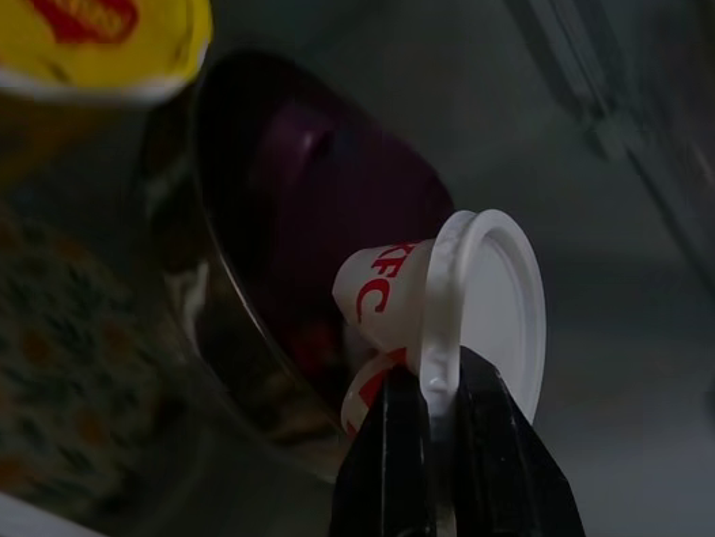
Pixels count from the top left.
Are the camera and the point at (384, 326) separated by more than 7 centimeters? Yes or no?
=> yes
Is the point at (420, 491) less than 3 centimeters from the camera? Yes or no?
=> no
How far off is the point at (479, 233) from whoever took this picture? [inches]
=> The depth is 4.2 inches.
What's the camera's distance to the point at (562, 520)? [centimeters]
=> That's 6.7 centimeters.
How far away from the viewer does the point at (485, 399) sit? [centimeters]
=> Approximately 8.2 centimeters.
